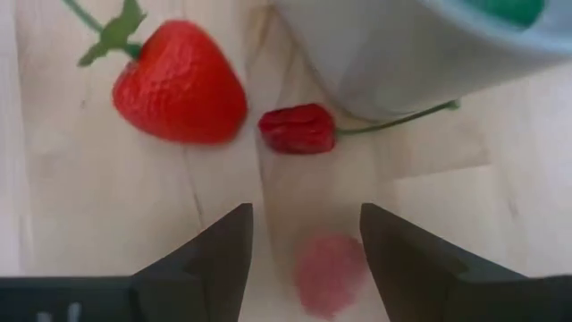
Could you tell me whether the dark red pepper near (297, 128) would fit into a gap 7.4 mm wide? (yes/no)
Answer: No
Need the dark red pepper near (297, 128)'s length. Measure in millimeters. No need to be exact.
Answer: 28 mm end to end.
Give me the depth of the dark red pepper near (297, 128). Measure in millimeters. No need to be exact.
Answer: 105 mm, roughly.
